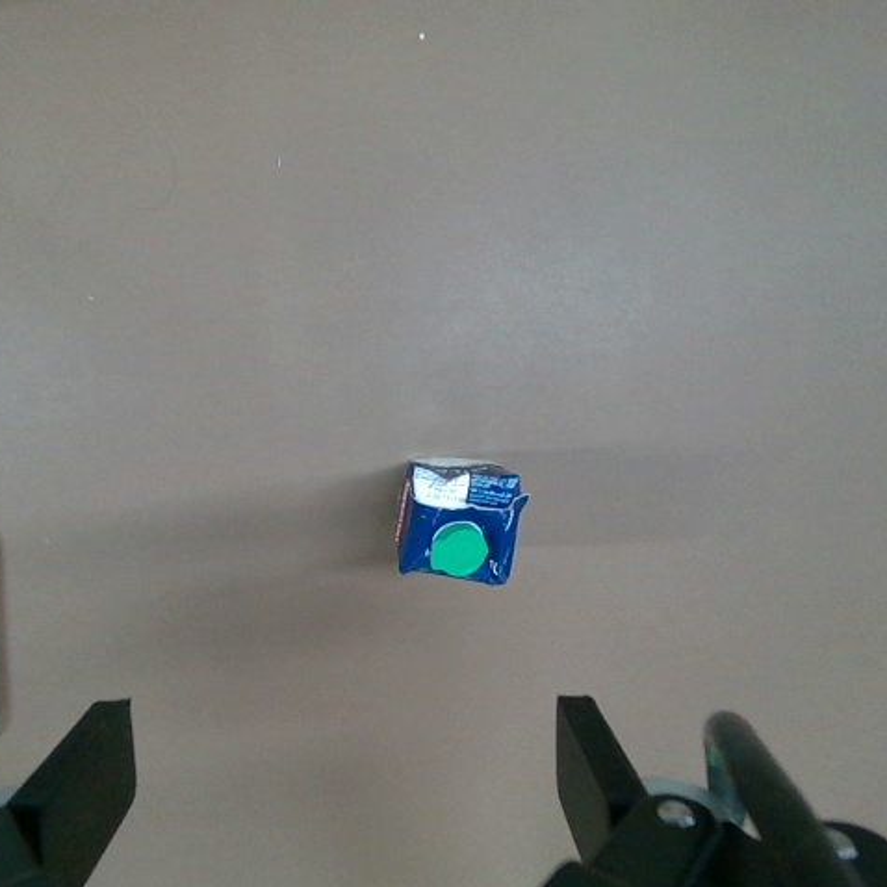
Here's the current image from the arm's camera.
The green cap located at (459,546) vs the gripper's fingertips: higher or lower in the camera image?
higher
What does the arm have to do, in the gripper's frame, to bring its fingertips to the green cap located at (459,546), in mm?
right: 53; down: 29; forward: 260
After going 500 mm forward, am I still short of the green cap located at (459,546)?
nope
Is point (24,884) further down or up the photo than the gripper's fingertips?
down
